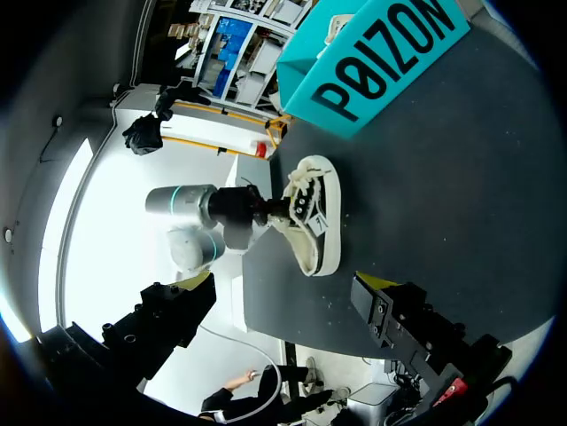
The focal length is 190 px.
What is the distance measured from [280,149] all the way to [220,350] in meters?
1.700

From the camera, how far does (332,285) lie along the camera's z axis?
1.110 feet

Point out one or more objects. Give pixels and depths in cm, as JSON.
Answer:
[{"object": "shoe", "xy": [314, 223], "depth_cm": 32.1}]

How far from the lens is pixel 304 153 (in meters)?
0.519

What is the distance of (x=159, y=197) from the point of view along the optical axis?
355 mm

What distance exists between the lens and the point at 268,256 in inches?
24.83

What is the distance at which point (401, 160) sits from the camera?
0.242 m

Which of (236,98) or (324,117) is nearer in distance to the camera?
(324,117)

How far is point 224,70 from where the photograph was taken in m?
1.693

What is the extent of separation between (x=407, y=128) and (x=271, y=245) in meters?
0.521

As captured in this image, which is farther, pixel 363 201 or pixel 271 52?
pixel 271 52

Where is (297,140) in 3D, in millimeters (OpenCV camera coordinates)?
(40, -225, 572)

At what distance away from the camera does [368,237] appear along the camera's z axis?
28.6 centimetres

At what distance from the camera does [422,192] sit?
0.679ft

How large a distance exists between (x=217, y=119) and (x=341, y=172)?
223.4cm

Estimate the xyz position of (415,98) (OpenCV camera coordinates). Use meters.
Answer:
(0.215, -0.183, 0.209)

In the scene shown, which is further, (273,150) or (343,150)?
(273,150)

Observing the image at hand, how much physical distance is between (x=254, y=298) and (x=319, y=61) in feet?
2.539
